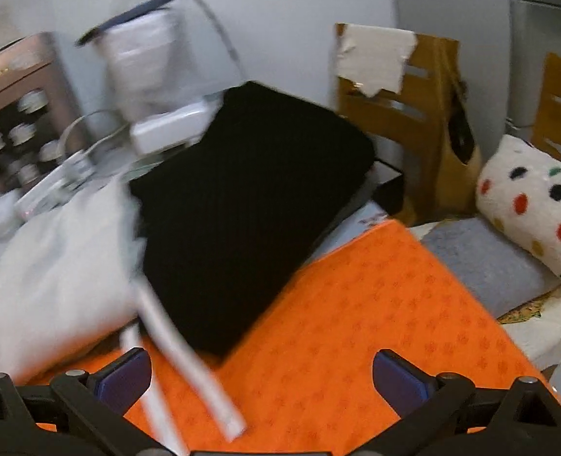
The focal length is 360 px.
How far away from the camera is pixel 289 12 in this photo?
98.0 centimetres

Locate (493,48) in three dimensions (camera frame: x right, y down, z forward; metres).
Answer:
(0.607, -0.527, 0.814)

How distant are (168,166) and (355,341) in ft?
1.037

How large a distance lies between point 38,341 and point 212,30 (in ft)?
3.055

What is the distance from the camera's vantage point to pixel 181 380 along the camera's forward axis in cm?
29.4

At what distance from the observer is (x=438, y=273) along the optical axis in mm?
347

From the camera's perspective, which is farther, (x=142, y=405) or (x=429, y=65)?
(x=429, y=65)

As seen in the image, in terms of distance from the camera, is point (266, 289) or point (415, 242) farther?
point (415, 242)

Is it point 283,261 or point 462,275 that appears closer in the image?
point 283,261

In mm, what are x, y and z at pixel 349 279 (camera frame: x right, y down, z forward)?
(70, 51, 361)

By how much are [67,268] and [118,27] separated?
431 mm

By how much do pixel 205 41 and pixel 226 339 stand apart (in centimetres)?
90.7

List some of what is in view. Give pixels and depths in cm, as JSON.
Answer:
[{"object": "grey cushion", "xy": [482, 261], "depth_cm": 65.8}, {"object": "spotted plush toy", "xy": [551, 212], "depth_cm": 54.4}, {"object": "white garment", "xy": [44, 270], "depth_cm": 33.3}]

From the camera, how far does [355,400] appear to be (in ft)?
0.853

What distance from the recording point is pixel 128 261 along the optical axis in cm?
32.8

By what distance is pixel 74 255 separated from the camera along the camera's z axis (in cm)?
34.5

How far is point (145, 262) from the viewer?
328 mm

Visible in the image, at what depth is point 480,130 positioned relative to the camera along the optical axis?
1.015 meters
